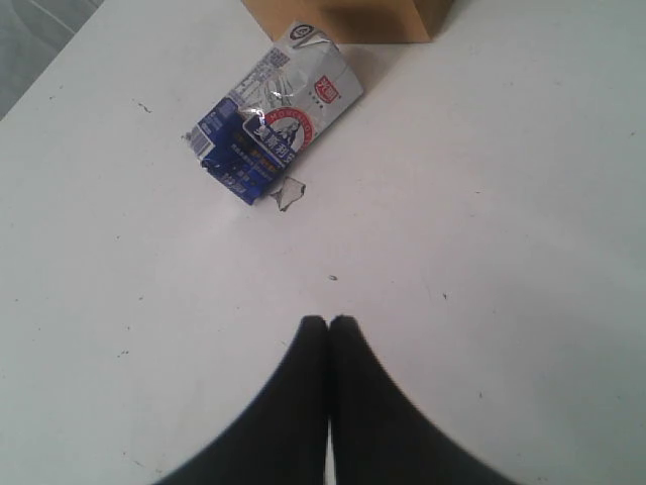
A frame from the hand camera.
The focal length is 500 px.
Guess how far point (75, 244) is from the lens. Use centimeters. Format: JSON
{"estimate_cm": 38.0}
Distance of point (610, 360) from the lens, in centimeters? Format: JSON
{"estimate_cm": 16.6}
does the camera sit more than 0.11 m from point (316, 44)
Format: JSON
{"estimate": true}
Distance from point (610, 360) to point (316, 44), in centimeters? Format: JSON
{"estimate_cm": 19.9}
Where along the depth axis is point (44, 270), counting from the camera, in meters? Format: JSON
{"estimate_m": 0.385}
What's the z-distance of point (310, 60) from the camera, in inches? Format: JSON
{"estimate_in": 10.4}
